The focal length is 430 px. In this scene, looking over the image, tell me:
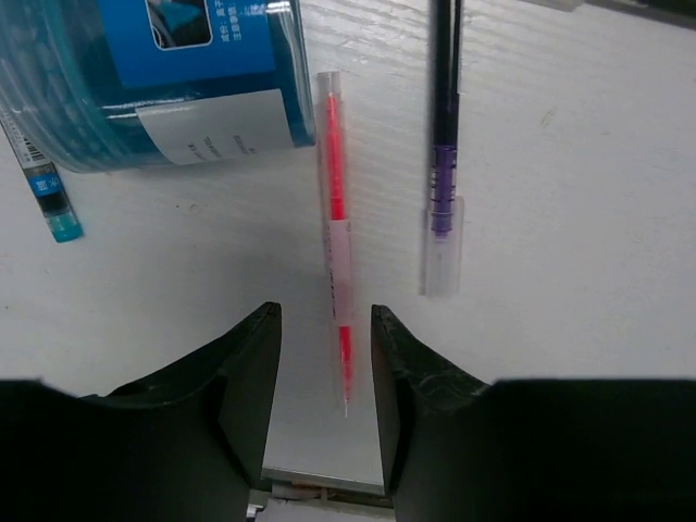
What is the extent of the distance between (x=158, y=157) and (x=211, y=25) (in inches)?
1.58

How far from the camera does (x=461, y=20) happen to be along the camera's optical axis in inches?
5.76

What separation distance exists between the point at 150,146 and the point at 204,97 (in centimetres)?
2.2

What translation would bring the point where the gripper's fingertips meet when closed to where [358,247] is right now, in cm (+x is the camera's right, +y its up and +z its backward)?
(1.3, 2.4, -3.2)

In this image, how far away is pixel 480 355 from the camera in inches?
8.15

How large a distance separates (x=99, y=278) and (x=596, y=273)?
0.219 metres

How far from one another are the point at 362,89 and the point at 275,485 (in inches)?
8.09

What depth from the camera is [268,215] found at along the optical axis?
0.173 metres

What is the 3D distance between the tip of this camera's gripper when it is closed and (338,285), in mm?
38

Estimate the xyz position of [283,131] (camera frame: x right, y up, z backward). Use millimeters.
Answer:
(-15, 35, -112)

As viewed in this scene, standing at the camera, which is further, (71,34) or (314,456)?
(314,456)

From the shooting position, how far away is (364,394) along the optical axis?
212 mm

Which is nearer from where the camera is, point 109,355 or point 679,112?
point 679,112

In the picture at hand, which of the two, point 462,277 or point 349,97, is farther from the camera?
point 462,277

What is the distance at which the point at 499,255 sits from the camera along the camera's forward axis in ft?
0.612

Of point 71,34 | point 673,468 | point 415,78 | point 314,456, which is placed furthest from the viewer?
point 314,456

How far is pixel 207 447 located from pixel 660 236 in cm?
20.6

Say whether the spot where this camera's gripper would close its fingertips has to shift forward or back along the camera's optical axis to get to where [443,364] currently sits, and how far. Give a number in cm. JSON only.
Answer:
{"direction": "back", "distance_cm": 5.8}

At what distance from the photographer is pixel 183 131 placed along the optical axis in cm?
10.7

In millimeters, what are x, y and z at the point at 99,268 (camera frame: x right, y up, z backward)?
(-101, -1, -178)

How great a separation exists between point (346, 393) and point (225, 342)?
11.8 centimetres

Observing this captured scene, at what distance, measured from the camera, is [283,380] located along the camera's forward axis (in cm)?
20.6

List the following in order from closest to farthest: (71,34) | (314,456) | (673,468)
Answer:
(673,468) → (71,34) → (314,456)

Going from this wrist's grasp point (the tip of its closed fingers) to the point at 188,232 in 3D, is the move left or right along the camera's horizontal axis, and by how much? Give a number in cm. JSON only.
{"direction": "left", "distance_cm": 5.6}

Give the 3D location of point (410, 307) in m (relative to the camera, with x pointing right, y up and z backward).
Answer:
(0.032, -0.019, -0.194)

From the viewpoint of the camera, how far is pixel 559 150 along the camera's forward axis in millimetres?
170

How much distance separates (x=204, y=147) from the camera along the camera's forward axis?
0.375 ft
